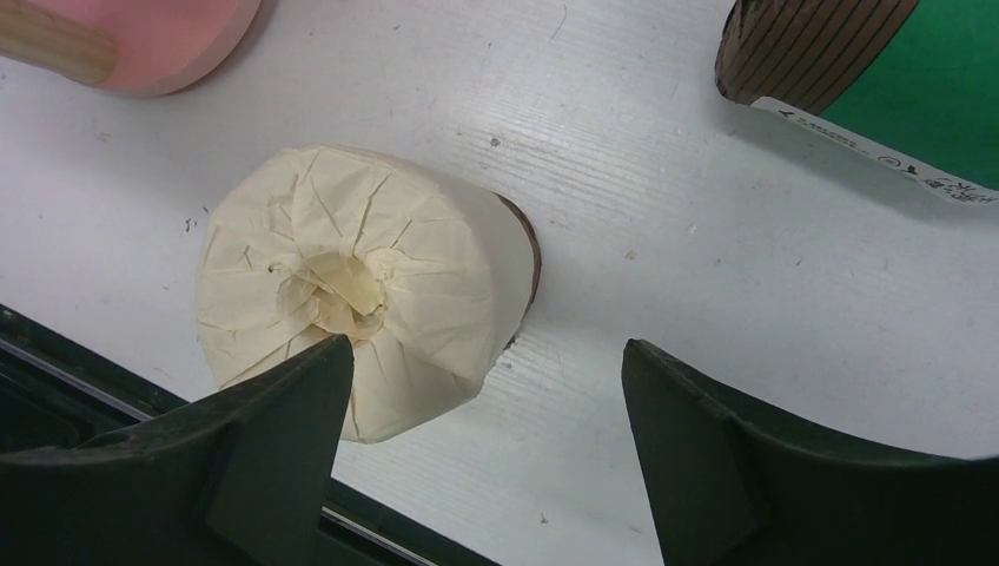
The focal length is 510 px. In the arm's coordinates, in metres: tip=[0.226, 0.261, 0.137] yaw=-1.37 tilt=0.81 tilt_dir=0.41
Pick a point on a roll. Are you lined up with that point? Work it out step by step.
Roll: at (369, 250)
Where the gripper would land if lowered vertically: (503, 328)
Gap right in the image ≈ -0.047 m
Gap up in the image ≈ 0.026 m
Image right, in the arm's axes = (cos(yaw), sin(yaw)) = (cos(-1.37), sin(-1.37)) = (0.199, -0.980)
Image up, in the arm's axes = (-sin(yaw), cos(yaw)) = (0.980, 0.199)
Move = gap right · image right + gap up · image up = -0.047 · (0.199, -0.980) + 0.026 · (0.980, 0.199) = (0.016, 0.051) m
New position = tip + move = (0.226, 0.261) + (0.016, 0.051) = (0.242, 0.312) m
Distance to move = √(0.016² + 0.051²) = 0.053 m
Lined up (within 0.02 m)? 0.053 ≥ 0.02, so no
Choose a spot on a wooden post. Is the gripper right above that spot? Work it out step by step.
Wooden post: at (46, 41)
Where the gripper would land if lowered vertically: (503, 328)
Gap right in the image ≈ -0.240 m
Gap up in the image ≈ 0.128 m
Image right, in the arm's axes = (cos(yaw), sin(yaw)) = (cos(-1.37), sin(-1.37)) = (0.199, -0.980)
Image up, in the arm's axes = (-sin(yaw), cos(yaw)) = (0.980, 0.199)
Move = gap right · image right + gap up · image up = -0.240 · (0.199, -0.980) + 0.128 · (0.980, 0.199) = (0.078, 0.261) m
New position = tip + move = (0.226, 0.261) + (0.078, 0.261) = (0.304, 0.522) m
Distance to move = √(0.078² + 0.261²) = 0.272 m
Lined up (within 0.02 m)? 0.272 ≥ 0.02, so no
